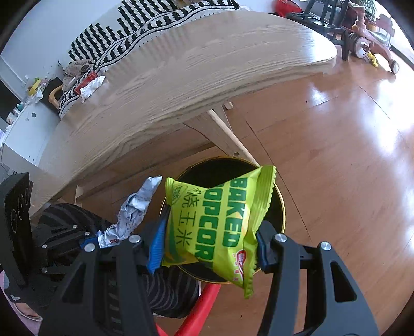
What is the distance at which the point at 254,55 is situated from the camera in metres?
0.15

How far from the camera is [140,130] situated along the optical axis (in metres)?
0.16

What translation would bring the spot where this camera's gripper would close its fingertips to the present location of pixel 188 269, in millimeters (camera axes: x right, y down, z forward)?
(-36, 144, 114)

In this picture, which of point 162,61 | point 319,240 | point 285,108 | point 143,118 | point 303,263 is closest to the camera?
point 303,263

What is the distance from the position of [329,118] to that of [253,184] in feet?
2.42

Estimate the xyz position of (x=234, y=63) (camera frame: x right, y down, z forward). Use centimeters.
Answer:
(3.1, -12.5, 15.5)

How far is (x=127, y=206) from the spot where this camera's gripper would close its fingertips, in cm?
8.5

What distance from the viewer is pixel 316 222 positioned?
1.424 ft

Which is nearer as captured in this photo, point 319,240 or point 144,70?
point 144,70

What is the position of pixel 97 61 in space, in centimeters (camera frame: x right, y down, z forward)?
(-86.6, -85.1, 79.6)

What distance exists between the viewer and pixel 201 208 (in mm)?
90

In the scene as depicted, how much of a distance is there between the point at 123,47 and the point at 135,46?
9.1 cm

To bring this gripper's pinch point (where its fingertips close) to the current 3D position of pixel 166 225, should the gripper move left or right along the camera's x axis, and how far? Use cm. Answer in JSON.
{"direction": "left", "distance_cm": 2.8}

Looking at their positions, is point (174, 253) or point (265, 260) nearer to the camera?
point (265, 260)

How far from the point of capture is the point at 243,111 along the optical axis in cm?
71.2

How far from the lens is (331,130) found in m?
0.53

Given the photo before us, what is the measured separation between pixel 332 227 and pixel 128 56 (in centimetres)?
96.7

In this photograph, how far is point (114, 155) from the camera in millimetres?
172

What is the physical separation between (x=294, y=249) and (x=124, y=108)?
9.82 inches

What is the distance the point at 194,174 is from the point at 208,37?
297mm

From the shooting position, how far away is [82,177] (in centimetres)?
18.6

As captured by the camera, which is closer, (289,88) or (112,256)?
(112,256)

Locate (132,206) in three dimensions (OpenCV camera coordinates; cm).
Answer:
(-7.5, 3.7, 14.1)

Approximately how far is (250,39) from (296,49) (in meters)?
0.08

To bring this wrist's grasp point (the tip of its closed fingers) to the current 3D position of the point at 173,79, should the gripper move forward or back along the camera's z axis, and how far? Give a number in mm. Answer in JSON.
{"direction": "forward", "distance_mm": 52}

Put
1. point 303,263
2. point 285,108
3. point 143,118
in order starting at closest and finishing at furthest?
point 303,263, point 143,118, point 285,108

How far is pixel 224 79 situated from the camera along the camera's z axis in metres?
0.15
